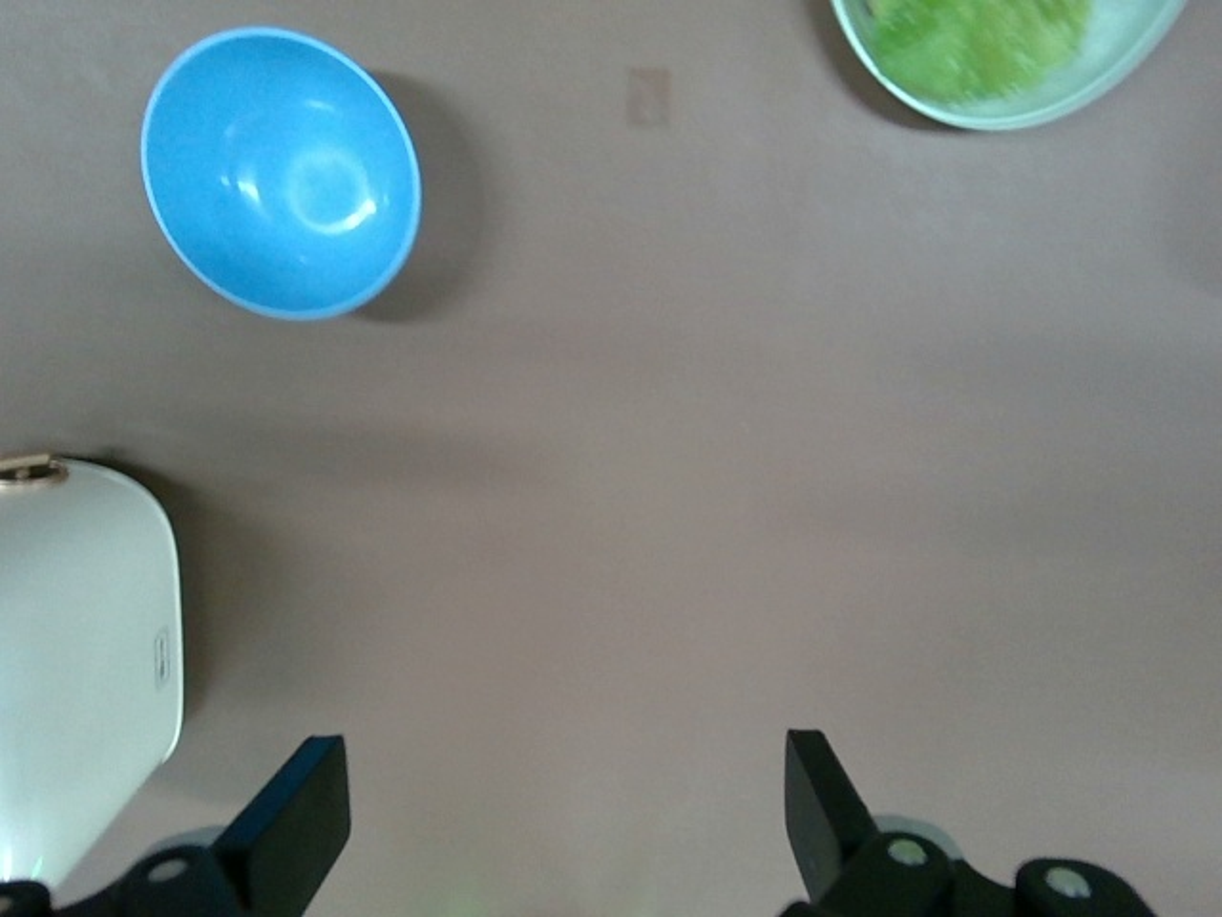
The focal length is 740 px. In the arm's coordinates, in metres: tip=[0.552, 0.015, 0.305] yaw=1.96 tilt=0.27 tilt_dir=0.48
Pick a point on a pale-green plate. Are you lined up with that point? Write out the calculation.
Pale-green plate: pixel (1127, 67)
Where the gripper would land: (585, 389)
Offset right in the image ≈ 0.290 m
Offset up in the image ≈ 0.173 m
Image right, in the arm's axes = (cos(yaw), sin(yaw)) = (cos(1.96), sin(1.96)) = (-0.379, 0.925)
Image up, in the arm's axes = (-sin(yaw), cos(yaw)) = (-0.925, -0.379)
Move = offset right × image right + offset up × image up = 0.290 × (-0.379, 0.925) + 0.173 × (-0.925, -0.379) = (-0.270, 0.203) m
Target = tip + move = (0.552, 0.015) + (-0.270, 0.203) = (0.282, 0.218) m
Length of the move = √((-0.270)² + 0.203²) = 0.338 m
Lined up (within 0.02 m)? 0.338 ≥ 0.02, so no
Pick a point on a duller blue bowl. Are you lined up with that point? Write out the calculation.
Duller blue bowl: pixel (283, 172)
Where the gripper would land: (585, 389)
Offset right in the image ≈ -0.162 m
Offset up in the image ≈ 0.129 m
Image right, in the arm's axes = (cos(yaw), sin(yaw)) = (cos(1.96), sin(1.96)) = (-0.379, 0.925)
Image up, in the arm's axes = (-sin(yaw), cos(yaw)) = (-0.925, -0.379)
Move = offset right × image right + offset up × image up = -0.162 × (-0.379, 0.925) + 0.129 × (-0.925, -0.379) = (-0.058, -0.199) m
Target = tip + move = (0.552, 0.015) + (-0.058, -0.199) = (0.494, -0.184) m
Length of the move = √((-0.058)² + (-0.199)²) = 0.207 m
Lined up (within 0.02 m)? 0.207 ≥ 0.02, so no
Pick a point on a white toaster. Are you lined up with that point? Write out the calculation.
White toaster: pixel (75, 671)
Where the gripper would land: (585, 389)
Offset right in the image ≈ -0.272 m
Offset up in the image ≈ -0.115 m
Image right, in the arm's axes = (cos(yaw), sin(yaw)) = (cos(1.96), sin(1.96)) = (-0.379, 0.925)
Image up, in the arm's axes = (-sin(yaw), cos(yaw)) = (-0.925, -0.379)
Move = offset right × image right + offset up × image up = -0.272 × (-0.379, 0.925) + (-0.115) × (-0.925, -0.379) = (0.209, -0.208) m
Target = tip + move = (0.552, 0.015) + (0.209, -0.208) = (0.761, -0.193) m
Length of the move = √(0.209² + (-0.208)²) = 0.295 m
Lined up (within 0.02 m)? 0.295 ≥ 0.02, so no
